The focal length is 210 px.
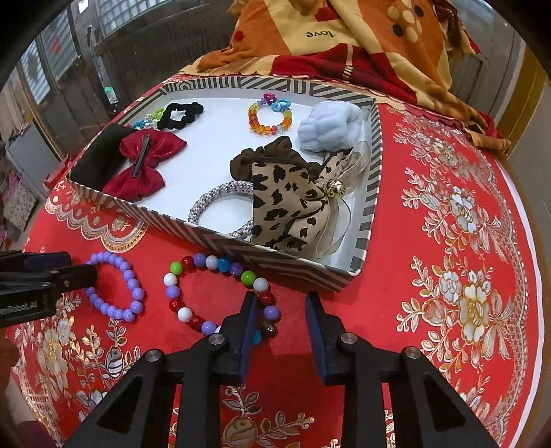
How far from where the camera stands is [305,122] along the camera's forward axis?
167mm

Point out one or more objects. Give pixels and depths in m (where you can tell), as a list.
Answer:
- purple bracelet [115, 286]
- multicolour bracelet [220, 293]
- red bow [141, 165]: 0.167 m
- tray [276, 265]: 0.118 m
- silver hair tie [220, 203]
- leopard-print bow [286, 203]: 0.102 m

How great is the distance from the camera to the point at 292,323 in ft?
0.402

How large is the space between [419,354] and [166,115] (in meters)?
0.344

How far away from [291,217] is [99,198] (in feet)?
0.591

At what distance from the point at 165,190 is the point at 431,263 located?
238mm

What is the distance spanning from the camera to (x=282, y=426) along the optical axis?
0.301 feet

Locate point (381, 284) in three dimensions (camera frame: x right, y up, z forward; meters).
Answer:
(0.071, -0.027, 0.132)

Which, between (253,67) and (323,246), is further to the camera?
(253,67)

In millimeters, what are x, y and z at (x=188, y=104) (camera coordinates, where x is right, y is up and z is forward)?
(-124, 194, 230)

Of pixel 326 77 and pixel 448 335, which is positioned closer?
pixel 448 335

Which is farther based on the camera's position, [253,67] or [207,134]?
[253,67]

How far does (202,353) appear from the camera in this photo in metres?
0.069

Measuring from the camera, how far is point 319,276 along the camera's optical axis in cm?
11.0

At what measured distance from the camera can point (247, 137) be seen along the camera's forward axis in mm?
200

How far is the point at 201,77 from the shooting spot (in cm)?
33.3

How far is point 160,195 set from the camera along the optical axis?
168mm

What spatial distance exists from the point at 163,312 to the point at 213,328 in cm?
4.1
